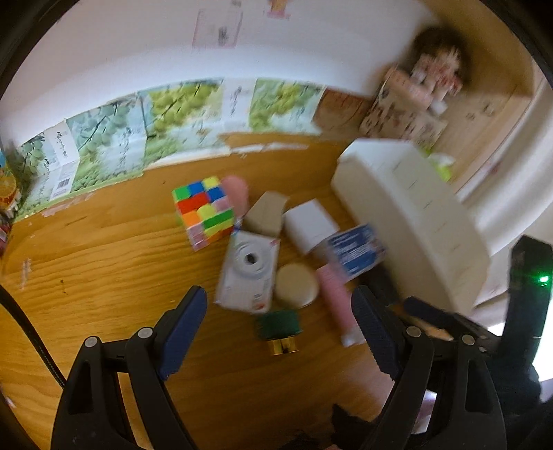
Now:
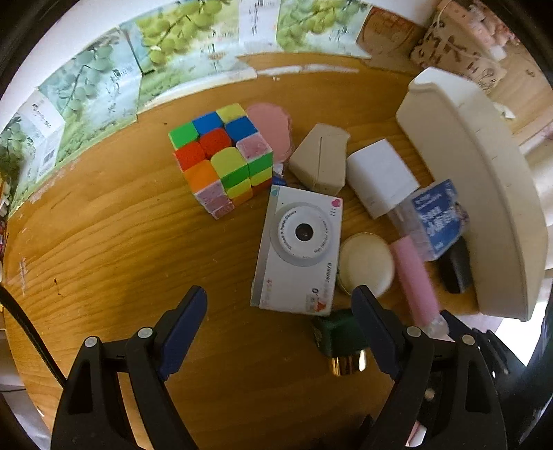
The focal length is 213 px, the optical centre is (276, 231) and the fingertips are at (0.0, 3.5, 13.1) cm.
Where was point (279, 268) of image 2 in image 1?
[234, 280]
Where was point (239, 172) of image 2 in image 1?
[213, 219]
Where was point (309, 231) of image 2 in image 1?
[254, 258]
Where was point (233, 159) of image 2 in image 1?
[210, 211]
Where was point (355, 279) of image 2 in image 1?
[287, 293]
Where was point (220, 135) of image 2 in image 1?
[203, 196]
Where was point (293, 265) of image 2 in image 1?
[243, 279]
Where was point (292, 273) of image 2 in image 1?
[242, 284]
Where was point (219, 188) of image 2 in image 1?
[201, 228]
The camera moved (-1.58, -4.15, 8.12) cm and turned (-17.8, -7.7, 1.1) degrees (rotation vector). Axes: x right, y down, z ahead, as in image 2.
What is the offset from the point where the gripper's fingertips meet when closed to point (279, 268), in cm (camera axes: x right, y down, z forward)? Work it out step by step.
In image 1: (234, 280)
Lens distortion: small
With the camera's turn undone = (234, 280) rotated by (17.8, 7.7, -1.1) degrees = (264, 213)
Parallax in y = 213 - 268 = -55 px
Pixels from centre = 213 - 231 = -18 px
Depth = (focal length * move down - pixels from centre * move ahead) / parallax = (213 * (-4.15) - (-18) * 8.12) / (-55) = (-883.95 - (-146.16)) / (-55) = -737.79 / (-55) = 13.4 cm
Right of the camera = (x - centre x) * depth / focal length = (279 - 276) * 13.4 / 213 = 0.2 cm
Down from the camera = (y - centre y) * depth / focal length = (268 - 231) * 13.4 / 213 = 2.3 cm
Offset = (right, down, depth) - fingertips = (0.2, 2.3, 13.4) - (0.0, 3.5, 13.1) = (0.2, -1.2, 0.3) cm
Would the fingertips close on that exact spot? maybe
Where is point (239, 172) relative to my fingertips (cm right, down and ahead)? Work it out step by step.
In image 1: (213, 219)
Lens distortion: too large to triangulate
Depth ~ 12.0 cm
Right of the camera ~ -2.2 cm
Down from the camera ~ -3.5 cm
Offset = (right, down, depth) - fingertips = (-2.2, -3.5, 12.0) - (0.0, 3.5, 13.1) = (-2.2, -7.0, -1.1) cm
Would the fingertips close on that exact spot? no
